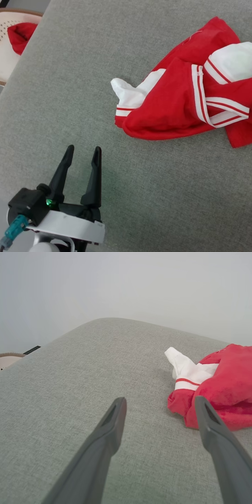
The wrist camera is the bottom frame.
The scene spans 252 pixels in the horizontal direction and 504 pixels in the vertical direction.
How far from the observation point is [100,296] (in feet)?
2.183

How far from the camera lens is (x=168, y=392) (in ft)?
0.767

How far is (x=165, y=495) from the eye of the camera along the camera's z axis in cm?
15.4

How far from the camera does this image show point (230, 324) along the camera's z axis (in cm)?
51.3

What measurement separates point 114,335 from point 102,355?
0.078m

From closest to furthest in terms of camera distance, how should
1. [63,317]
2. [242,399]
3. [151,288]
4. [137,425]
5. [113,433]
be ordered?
1. [113,433]
2. [242,399]
3. [137,425]
4. [151,288]
5. [63,317]

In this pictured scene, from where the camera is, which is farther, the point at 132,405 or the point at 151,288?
the point at 151,288

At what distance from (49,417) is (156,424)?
127 millimetres

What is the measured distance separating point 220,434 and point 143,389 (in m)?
0.176

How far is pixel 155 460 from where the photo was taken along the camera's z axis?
0.175m

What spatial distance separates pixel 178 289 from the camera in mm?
527

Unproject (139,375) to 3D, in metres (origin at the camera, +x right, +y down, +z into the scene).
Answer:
(0.021, -0.003, 0.264)

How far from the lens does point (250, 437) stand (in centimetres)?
17.6

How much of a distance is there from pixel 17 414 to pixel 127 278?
0.533 m

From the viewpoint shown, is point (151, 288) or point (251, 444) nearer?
point (251, 444)

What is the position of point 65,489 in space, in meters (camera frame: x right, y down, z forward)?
(-0.019, 0.036, 0.059)

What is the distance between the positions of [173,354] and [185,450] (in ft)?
0.365

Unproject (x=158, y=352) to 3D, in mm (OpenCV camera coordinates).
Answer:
(58, -47, 310)

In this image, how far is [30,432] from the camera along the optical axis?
0.696 ft

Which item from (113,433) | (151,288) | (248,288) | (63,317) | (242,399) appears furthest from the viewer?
(63,317)

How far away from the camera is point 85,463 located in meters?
0.068

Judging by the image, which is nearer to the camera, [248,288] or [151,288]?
[248,288]

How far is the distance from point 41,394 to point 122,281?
0.502 m
